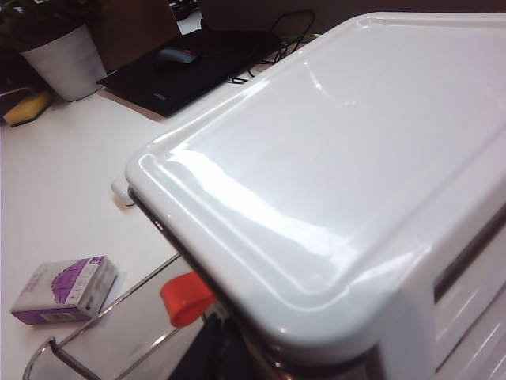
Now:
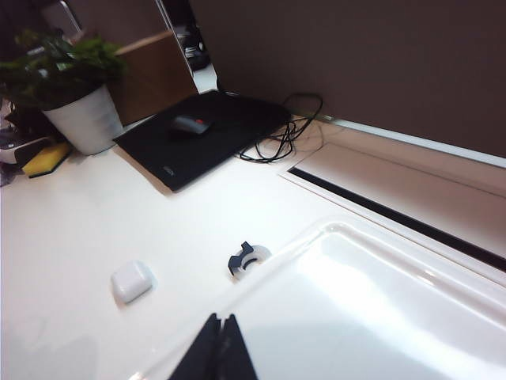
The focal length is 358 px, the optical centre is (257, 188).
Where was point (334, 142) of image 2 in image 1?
hidden
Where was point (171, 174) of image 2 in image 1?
[163, 99]
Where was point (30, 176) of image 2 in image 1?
[12, 126]
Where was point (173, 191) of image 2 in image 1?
[166, 117]
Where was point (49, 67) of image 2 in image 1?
[26, 4]
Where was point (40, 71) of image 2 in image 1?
[16, 8]
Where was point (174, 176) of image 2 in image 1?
[165, 100]
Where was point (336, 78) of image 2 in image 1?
out of view
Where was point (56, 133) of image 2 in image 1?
[36, 79]
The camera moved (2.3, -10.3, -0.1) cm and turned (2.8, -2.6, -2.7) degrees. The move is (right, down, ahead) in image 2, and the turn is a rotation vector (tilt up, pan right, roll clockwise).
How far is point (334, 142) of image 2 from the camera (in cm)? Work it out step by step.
In image 1: hidden, so can't triangulate
Depth ≈ 58.7 cm
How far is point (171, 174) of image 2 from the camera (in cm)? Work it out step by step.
In image 1: (163, 99)
Lens distortion: small
Corrected for the turn = (163, 99) rotated by (-2.8, 2.6, 2.7) degrees = (185, 114)
Shift in y = 114 - 174 = -60 px
Pixels from centre = 114 - 188 = -74 px
Depth = (focal length × move down - pixels from centre × move ahead) / shift = (358 × (-10.3) - (-74) × (-0.1)) / (-60) = (-3687.4 - 7.4) / (-60) = -3694.8 / (-60) = 61.6 cm
